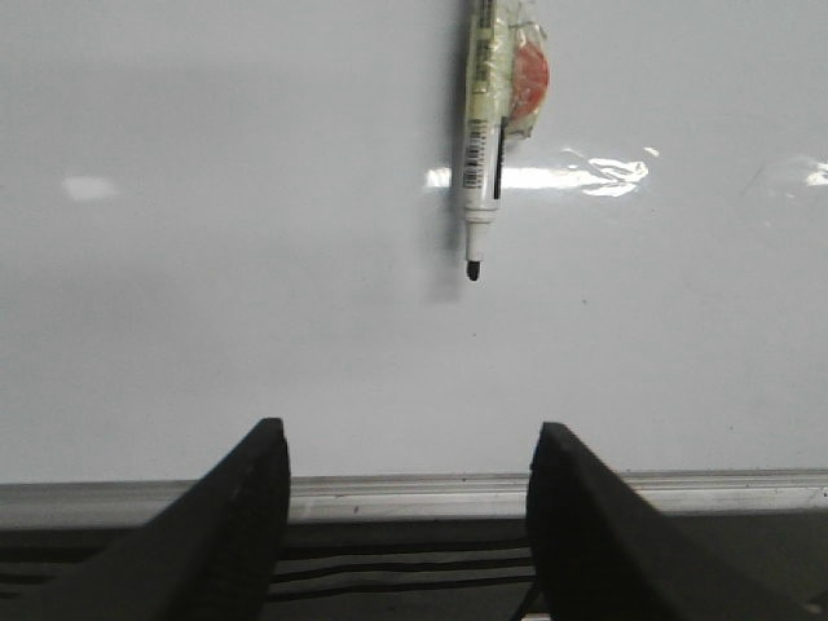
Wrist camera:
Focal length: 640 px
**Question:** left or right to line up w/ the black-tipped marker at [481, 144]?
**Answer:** Right, judging by the image.

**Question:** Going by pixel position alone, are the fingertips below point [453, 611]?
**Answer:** No.

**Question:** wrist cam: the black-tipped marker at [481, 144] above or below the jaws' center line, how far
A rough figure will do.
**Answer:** Target offset 4 centimetres up.

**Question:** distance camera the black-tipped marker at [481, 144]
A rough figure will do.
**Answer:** Estimated at 22 centimetres.

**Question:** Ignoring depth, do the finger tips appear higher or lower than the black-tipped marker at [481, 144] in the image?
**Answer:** The finger tips are lower in the image.

